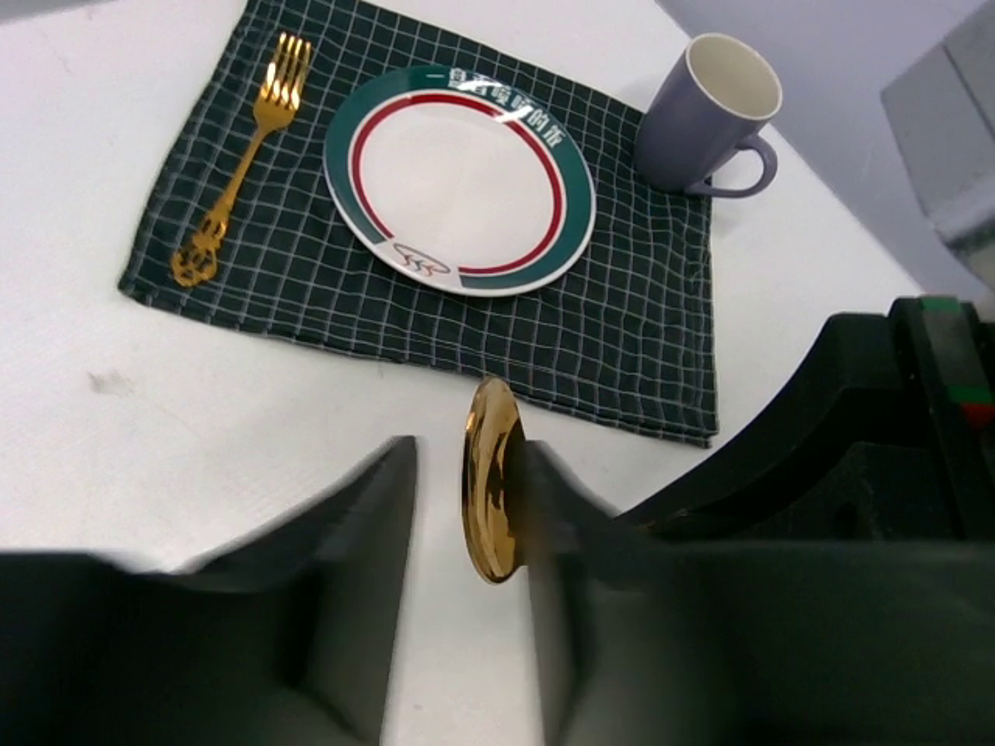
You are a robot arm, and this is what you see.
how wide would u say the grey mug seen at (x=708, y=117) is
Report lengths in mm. 87 millimetres.
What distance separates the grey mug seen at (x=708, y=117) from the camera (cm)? 43.4 centimetres.
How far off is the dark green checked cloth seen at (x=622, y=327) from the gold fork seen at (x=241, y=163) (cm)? 28.7 centimetres.
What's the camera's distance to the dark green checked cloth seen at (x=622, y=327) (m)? 0.448 metres.
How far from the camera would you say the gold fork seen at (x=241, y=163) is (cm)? 40.3 centimetres.
